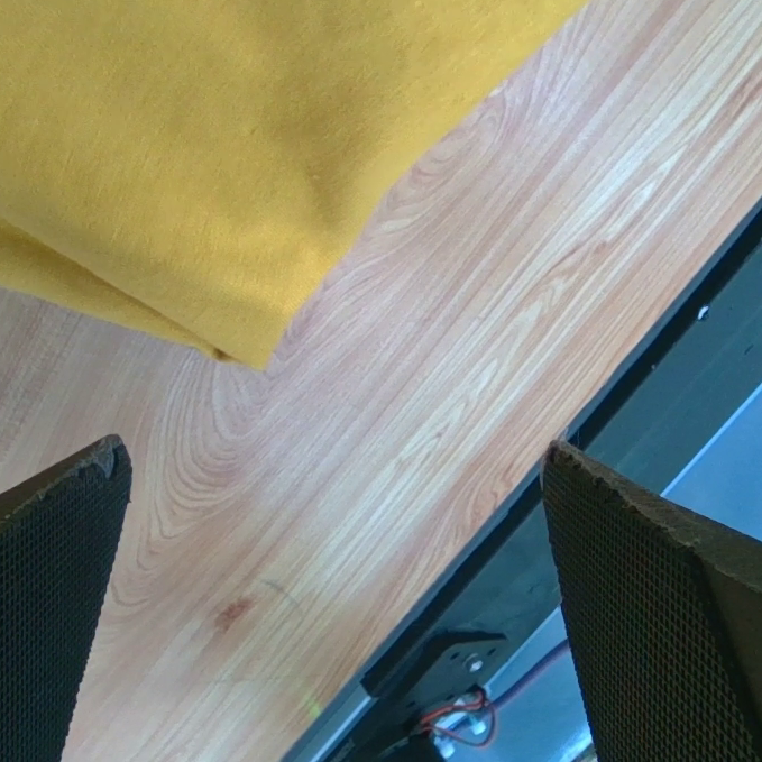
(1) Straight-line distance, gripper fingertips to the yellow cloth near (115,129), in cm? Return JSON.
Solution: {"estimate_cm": 7.7}
